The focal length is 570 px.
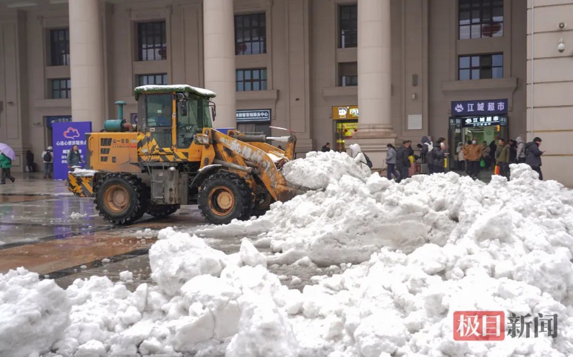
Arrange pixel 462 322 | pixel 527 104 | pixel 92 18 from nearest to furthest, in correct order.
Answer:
pixel 462 322 → pixel 527 104 → pixel 92 18

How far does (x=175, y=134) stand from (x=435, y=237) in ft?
21.3

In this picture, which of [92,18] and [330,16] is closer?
[92,18]

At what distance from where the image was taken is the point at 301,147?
31438 millimetres

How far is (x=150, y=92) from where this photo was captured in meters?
12.4

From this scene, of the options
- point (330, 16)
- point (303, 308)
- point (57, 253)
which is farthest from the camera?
point (330, 16)

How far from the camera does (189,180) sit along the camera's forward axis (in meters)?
12.8

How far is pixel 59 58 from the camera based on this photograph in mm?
36844

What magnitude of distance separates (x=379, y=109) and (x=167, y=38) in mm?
17434

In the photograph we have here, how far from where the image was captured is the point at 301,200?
11.1 metres

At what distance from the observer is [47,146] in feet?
121

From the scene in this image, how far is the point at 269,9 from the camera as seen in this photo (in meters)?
32.5

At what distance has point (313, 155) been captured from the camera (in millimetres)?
13164

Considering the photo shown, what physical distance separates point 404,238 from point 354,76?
24.1 m

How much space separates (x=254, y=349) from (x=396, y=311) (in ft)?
4.58

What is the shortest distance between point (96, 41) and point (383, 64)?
42.1 ft

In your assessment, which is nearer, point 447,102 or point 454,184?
point 454,184

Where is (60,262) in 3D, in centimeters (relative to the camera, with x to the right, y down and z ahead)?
(-341, 127, 858)

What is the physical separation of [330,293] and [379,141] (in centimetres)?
1599

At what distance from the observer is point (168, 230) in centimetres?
726

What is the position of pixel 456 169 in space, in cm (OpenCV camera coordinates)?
(878, -48, 2952)

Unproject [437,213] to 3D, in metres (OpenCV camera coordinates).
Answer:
(2.28, 0.52, 8.59)

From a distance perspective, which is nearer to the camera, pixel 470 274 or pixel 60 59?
pixel 470 274
